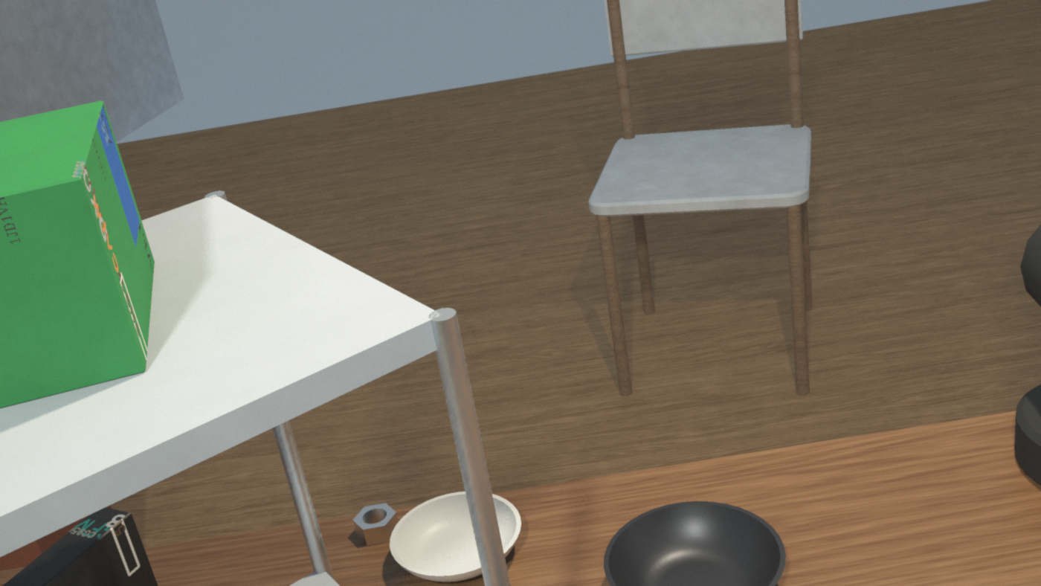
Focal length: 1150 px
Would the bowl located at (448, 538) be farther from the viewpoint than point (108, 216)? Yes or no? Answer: Yes
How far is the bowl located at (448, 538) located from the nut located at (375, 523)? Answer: 50 millimeters
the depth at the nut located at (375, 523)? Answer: 761 millimeters
